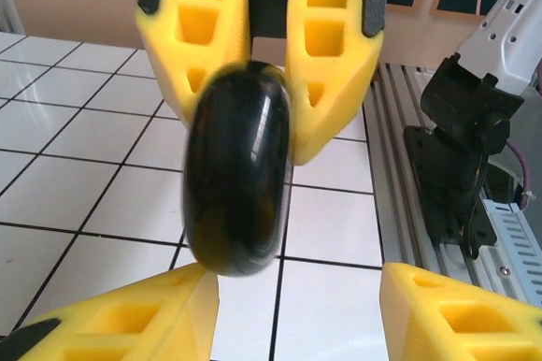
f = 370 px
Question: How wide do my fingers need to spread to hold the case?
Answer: 20 mm

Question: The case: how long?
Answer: 43 mm

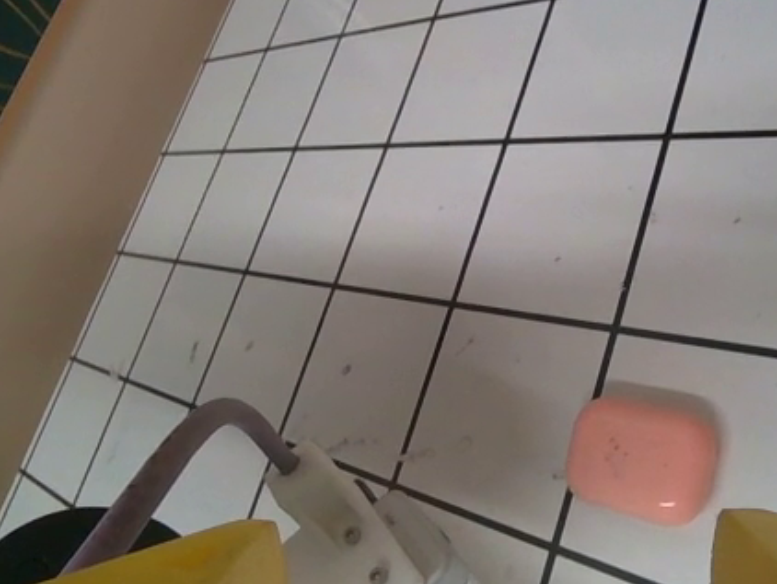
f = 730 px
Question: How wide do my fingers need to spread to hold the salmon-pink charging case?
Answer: 58 mm

